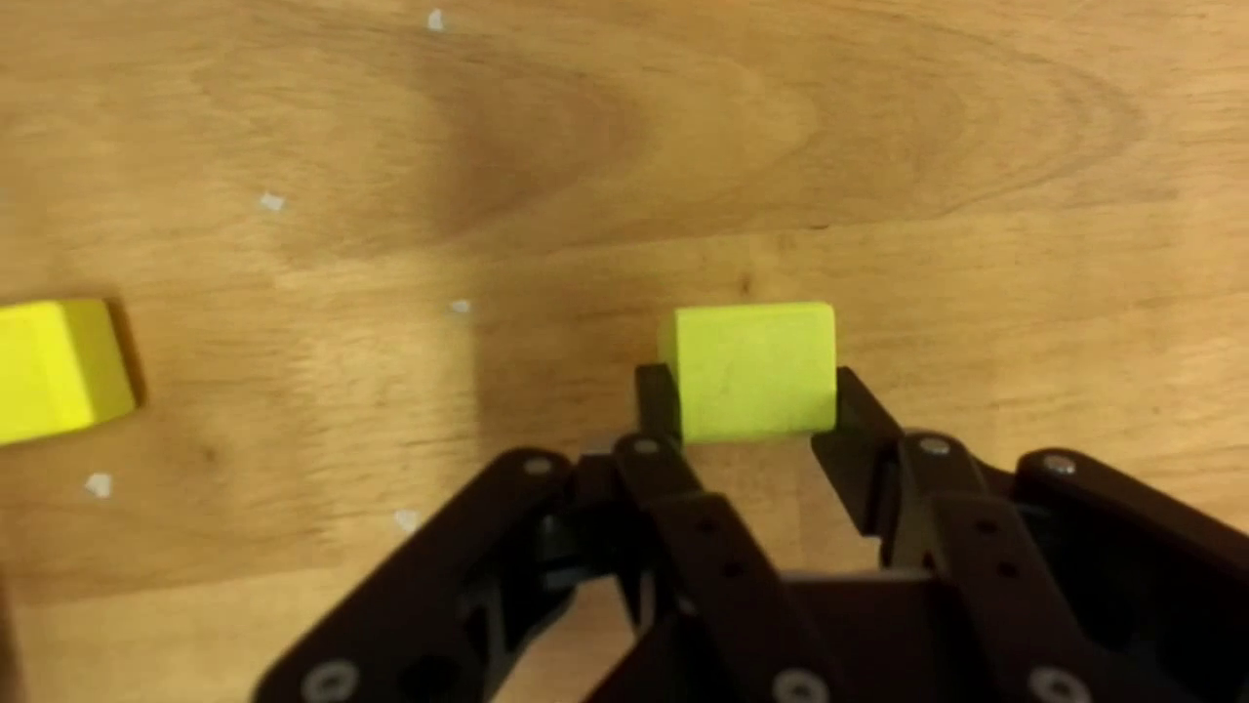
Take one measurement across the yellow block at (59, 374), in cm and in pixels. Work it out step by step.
Physical span ≈ 2.8 cm
Edge pixels: (48, 301), (69, 431)
Apparent span = sqrt((69 - 48)^2 + (431 - 301)^2) = 132 px
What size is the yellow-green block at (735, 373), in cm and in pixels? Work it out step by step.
Physical span ≈ 3.5 cm
Edge pixels: (673, 376), (835, 369)
Apparent span = sqrt((835 - 673)^2 + (376 - 369)^2) = 162 px
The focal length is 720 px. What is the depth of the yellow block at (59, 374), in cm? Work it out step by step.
Depth = focal length * physical span / apparent span = 720 * 2.8 / 132 = 15.3 cm
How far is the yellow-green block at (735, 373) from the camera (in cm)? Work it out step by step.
Depth = focal length * physical span / apparent span = 720 * 3.5 / 162 = 15.6 cm
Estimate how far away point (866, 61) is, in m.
0.189
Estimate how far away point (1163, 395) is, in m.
0.215
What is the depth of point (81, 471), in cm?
17.3
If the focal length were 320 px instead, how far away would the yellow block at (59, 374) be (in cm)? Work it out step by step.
Depth = focal length * physical span / apparent span = 320 * 2.8 / 132 = 6.8 cm
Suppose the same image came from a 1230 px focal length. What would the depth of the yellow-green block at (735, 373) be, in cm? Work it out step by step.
Depth = focal length * physical span / apparent span = 1230 * 3.5 / 162 = 26.6 cm
